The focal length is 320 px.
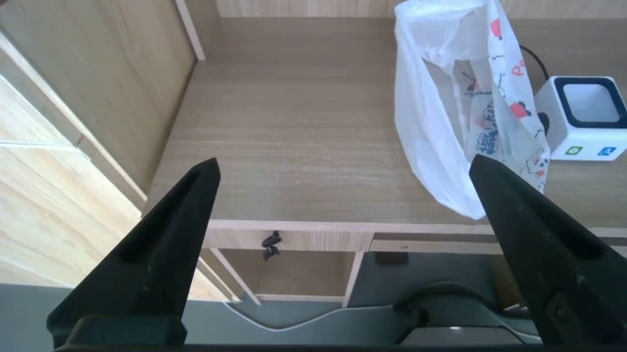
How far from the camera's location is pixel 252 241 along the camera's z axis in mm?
501

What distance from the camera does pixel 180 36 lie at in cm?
53.1

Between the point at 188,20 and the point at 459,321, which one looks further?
the point at 459,321

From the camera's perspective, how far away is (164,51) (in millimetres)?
488

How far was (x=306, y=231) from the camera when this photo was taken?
46.3cm

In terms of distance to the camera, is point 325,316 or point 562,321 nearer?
point 562,321

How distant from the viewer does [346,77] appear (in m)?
0.566

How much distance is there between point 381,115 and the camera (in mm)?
514

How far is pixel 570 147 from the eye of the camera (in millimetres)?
436

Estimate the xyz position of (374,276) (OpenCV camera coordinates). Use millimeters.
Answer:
(217, 310, 1074)

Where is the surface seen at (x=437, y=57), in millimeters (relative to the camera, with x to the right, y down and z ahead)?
(220, -215, 553)

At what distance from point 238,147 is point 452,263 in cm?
90.8

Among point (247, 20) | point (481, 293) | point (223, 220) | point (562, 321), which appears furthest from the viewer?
point (481, 293)

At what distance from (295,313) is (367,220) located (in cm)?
71.8

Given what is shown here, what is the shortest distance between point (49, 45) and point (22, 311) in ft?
3.870

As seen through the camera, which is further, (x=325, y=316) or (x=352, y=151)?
(x=325, y=316)

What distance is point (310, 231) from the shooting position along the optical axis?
0.464m

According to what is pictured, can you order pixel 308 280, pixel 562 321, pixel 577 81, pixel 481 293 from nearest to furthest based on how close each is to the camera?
pixel 562 321, pixel 577 81, pixel 308 280, pixel 481 293

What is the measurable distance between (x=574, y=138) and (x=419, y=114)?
221mm

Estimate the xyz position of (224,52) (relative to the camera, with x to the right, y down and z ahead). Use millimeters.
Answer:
(-156, -243, 608)

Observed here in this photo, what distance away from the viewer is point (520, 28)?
640 mm

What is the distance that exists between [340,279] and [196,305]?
1.550 feet

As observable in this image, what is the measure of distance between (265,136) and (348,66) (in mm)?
214
